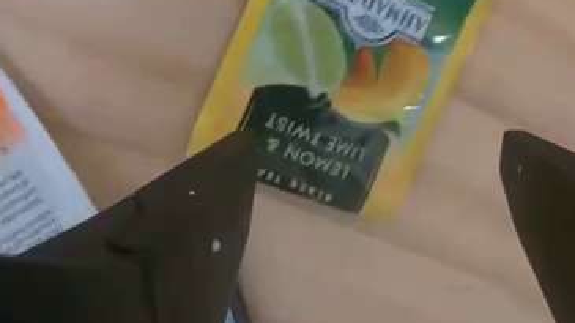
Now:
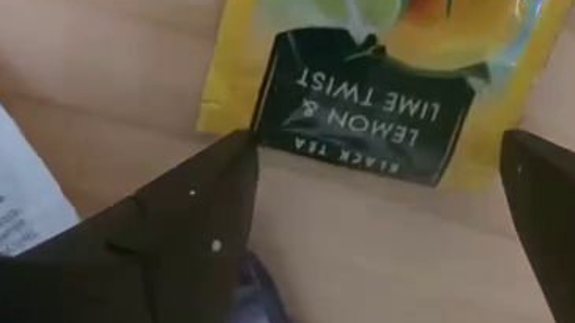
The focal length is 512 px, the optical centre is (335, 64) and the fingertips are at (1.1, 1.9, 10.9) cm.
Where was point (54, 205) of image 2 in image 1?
[81, 208]
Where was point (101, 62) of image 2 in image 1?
[122, 103]
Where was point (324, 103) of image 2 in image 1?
[284, 141]
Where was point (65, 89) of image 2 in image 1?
[93, 122]
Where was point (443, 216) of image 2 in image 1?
[362, 235]
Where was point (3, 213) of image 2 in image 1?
[40, 211]
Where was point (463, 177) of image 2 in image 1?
[377, 207]
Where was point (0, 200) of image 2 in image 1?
[40, 202]
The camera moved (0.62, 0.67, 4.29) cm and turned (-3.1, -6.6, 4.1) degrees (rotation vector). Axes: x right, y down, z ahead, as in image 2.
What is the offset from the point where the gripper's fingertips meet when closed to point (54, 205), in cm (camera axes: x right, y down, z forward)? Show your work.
Same point in image 1: (81, 208)
Lens distortion: small
Without the rotation = (81, 208) rotated by (3.1, 6.6, -4.1) degrees = (163, 187)
Parallax in x = 163 - 54 = 109 px
Pixels from centre = 163 - 335 = -172 px
Depth = (focal length * move right - pixels from centre * move ahead) / parallax = (512 * 0.62 - (-172) * 4.29) / 109 = (317.44 - (-737.88)) / 109 = 1055.32 / 109 = 9.7 cm
Right of the camera = (x - centre x) * depth / focal length = (54 - 335) * 9.7 / 512 = -5.3 cm
Down from the camera = (y - centre y) * depth / focal length = (205 - 64) * 9.7 / 512 = 2.7 cm
From the fingertips = (right, down, depth) - fingertips = (-5.3, 2.7, 9.7) - (1.1, 1.9, 10.9) = (-6.4, 0.8, -1.2) cm
If I closed now, would that point be between the fingertips? no
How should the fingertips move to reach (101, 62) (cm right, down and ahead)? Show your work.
Same point in image 1: (122, 103)
Lens distortion: small
Without the rotation = (122, 103) rotated by (3.1, 6.6, -4.1) degrees = (191, 87)
Parallax in x = 191 - 101 = 90 px
Pixels from centre = 191 - 335 = -144 px
Depth = (focal length * move right - pixels from centre * move ahead) / parallax = (512 * 0.62 - (-144) * 4.29) / 90 = (317.44 - (-617.76)) / 90 = 935.2 / 90 = 10.4 cm
Right of the camera = (x - centre x) * depth / focal length = (101 - 335) * 10.4 / 512 = -4.8 cm
Down from the camera = (y - centre y) * depth / focal length = (62 - 64) * 10.4 / 512 = 0.0 cm
From the fingertips = (right, down, depth) - fingertips = (-4.8, 0.0, 10.4) - (1.1, 1.9, 10.9) = (-5.9, -1.9, -0.5) cm
If I closed now, would that point be between the fingertips? no
